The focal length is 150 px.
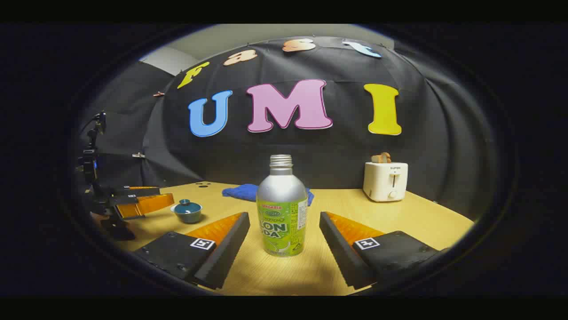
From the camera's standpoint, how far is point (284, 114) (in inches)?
21.12

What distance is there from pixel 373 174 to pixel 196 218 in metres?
0.504

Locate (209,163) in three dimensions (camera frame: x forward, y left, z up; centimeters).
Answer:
(67.2, 40.2, 0.2)

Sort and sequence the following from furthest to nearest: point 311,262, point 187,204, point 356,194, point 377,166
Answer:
point 356,194
point 377,166
point 187,204
point 311,262

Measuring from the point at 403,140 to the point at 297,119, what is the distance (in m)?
0.461

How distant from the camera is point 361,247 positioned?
0.216ft

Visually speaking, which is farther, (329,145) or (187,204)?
(329,145)

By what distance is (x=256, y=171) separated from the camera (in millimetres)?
624

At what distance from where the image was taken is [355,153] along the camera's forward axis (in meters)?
0.504

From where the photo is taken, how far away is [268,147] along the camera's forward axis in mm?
584

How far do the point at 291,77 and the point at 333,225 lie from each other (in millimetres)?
610

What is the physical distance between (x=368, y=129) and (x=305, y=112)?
261 millimetres

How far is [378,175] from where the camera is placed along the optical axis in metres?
0.352

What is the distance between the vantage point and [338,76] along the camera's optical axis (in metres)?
0.447

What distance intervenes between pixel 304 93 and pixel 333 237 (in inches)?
22.01

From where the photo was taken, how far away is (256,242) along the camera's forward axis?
0.213 m

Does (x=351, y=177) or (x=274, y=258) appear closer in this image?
(x=274, y=258)

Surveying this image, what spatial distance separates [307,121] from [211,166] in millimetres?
541

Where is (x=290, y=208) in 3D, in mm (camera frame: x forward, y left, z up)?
(157, -6, -59)

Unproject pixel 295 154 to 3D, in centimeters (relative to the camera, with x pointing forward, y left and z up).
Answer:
(56.5, -4.1, 4.0)

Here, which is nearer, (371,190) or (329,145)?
(371,190)

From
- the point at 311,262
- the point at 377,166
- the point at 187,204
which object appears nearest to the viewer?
the point at 311,262

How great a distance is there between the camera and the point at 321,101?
49.0cm
